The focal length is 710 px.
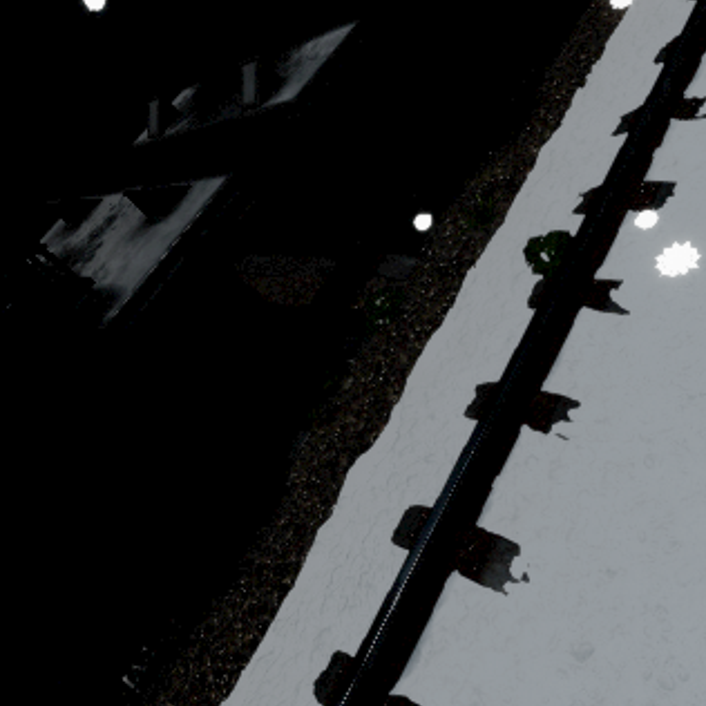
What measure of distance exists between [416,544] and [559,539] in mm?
639

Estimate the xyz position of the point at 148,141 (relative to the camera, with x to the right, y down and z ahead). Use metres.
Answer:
(-1.88, -1.96, 6.34)

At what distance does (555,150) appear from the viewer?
5175mm

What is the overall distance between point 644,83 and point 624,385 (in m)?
2.58

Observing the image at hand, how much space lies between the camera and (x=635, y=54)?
5.20 metres

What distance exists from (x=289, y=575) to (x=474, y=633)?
53.6 inches

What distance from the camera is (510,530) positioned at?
3.44 metres

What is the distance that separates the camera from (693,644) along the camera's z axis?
2.73m

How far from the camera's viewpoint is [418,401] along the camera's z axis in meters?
4.49

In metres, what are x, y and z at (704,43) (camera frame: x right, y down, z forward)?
(2.43, -2.15, 4.62)

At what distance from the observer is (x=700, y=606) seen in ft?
9.13

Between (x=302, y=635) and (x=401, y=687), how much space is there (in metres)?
0.78

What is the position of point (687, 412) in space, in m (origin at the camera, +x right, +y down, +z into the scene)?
(1.48, 0.24, 3.24)

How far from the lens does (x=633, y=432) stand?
11.0 feet

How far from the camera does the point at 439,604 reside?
3449mm

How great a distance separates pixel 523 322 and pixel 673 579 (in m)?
1.68

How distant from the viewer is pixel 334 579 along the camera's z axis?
13.2 ft

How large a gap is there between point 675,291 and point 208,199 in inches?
105
